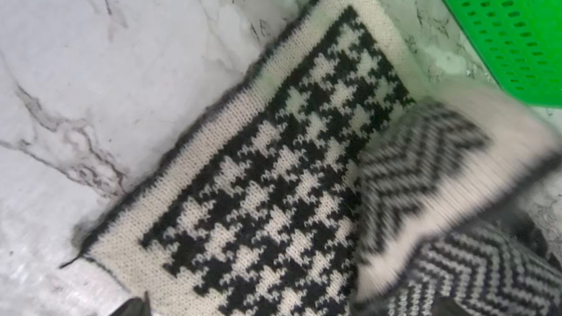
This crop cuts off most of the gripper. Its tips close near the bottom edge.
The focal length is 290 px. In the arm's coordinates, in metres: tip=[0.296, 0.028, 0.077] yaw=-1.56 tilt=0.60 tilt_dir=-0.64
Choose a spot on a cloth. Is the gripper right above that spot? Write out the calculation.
Cloth: at (232, 234)
Spot straight below the gripper: (236, 245)
Error right in the picture: about -0.002 m
Error up in the picture: about 0.005 m
Picture right, in the arm's axes = (cos(yaw), sin(yaw)) = (cos(-1.56), sin(-1.56)) = (0.011, -1.000)
Picture up, in the arm's axes = (-sin(yaw), cos(yaw)) = (1.000, 0.011)
Move = error right * picture right + error up * picture up = -0.002 * (0.011, -1.000) + 0.005 * (1.000, 0.011) = (0.005, 0.002) m
Goal = tip + move = (0.296, 0.028) + (0.005, 0.002) = (0.301, 0.030) m
Distance to move = sqrt(0.005^2 + 0.002^2) = 0.005 m
Lined up (within 0.02 m)? 0.005 < 0.02, so yes
